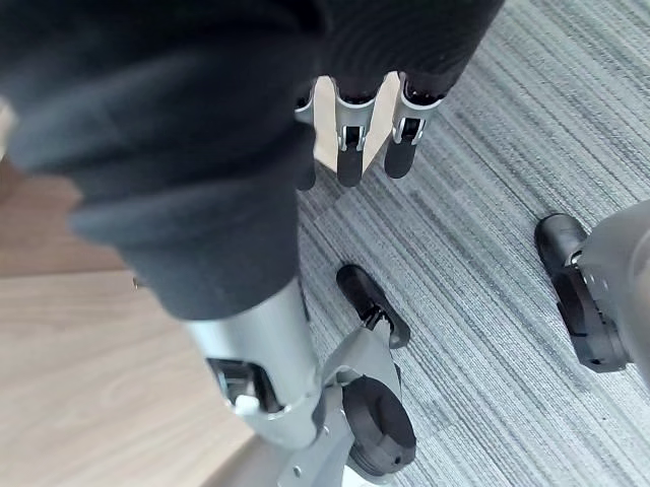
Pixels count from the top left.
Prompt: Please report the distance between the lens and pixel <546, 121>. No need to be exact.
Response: Somewhere near 518 millimetres.

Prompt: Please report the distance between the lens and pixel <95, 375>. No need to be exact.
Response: Somewhere near 481 millimetres.

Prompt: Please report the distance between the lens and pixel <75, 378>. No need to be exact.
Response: Somewhere near 456 millimetres.

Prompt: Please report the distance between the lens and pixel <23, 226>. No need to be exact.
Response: Somewhere near 500 millimetres.

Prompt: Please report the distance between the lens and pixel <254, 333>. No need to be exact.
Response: Somewhere near 96 millimetres.

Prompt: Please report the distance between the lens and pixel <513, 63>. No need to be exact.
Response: Somewhere near 535 millimetres.

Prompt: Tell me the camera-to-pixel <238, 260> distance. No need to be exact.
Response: Depth: 76 millimetres.

